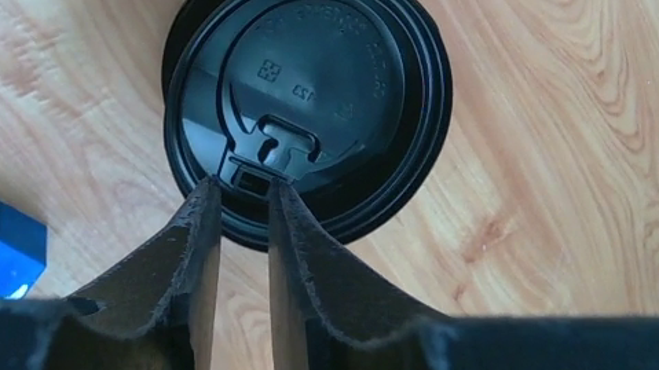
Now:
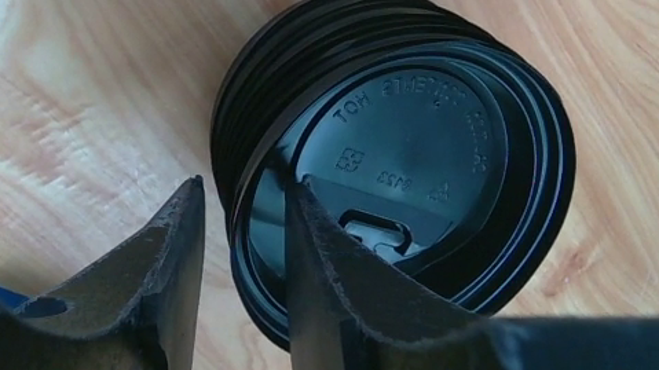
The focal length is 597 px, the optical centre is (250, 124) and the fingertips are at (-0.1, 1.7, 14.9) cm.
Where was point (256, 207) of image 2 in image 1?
[191, 102]
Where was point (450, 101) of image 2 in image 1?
[353, 30]
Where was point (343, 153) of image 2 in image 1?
[263, 64]
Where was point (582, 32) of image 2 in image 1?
[491, 17]
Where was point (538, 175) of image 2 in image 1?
[426, 104]
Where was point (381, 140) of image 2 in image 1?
[295, 57]
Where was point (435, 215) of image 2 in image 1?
[342, 131]
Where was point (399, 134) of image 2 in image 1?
[310, 53]
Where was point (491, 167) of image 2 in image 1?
[389, 94]
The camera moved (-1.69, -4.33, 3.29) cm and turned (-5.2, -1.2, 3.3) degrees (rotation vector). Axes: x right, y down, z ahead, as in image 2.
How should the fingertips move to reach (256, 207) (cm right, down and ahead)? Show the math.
Same point in image 1: (191, 102)
Lens distortion: small
Without the rotation = (191, 102) rotated by (5.2, 1.2, -3.3) degrees = (200, 51)
Disparity in y = 51 - 207 = -156 px
Pixels from centre = 51 - 124 = -73 px
Depth = (focal length * move down - pixels from centre * move ahead) / disparity = (597 * (-4.33) - (-73) * 3.29) / (-156) = (-2585.01 - (-240.17)) / (-156) = -2344.84 / (-156) = 15.0 cm
Right of the camera = (x - centre x) * depth / focal length = (256 - 250) * 15.0 / 597 = 0.2 cm
Down from the camera = (y - centre y) * depth / focal length = (207 - 124) * 15.0 / 597 = 2.1 cm
Offset = (right, down, depth) - fingertips = (0.2, 2.1, 15.0) - (-0.1, 1.7, 14.9) = (0.3, 0.4, 0.1) cm
Between the fingers? yes
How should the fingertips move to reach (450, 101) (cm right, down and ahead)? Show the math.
Same point in image 1: (353, 30)
Lens distortion: small
Without the rotation = (353, 30) rotated by (5.2, 1.2, -3.3) degrees = (361, -33)
Disparity in y = -33 - 101 = -134 px
Pixels from centre = -33 - 124 = -157 px
Depth = (focal length * move down - pixels from centre * move ahead) / disparity = (597 * (-4.33) - (-157) * 3.29) / (-134) = (-2585.01 - (-516.53)) / (-134) = -2068.48 / (-134) = 15.4 cm
Right of the camera = (x - centre x) * depth / focal length = (450 - 250) * 15.4 / 597 = 5.2 cm
Down from the camera = (y - centre y) * depth / focal length = (101 - 124) * 15.4 / 597 = -0.6 cm
Offset = (right, down, depth) - fingertips = (5.2, -0.6, 15.4) - (-0.1, 1.7, 14.9) = (5.3, -2.3, 0.5) cm
Between the fingers? no
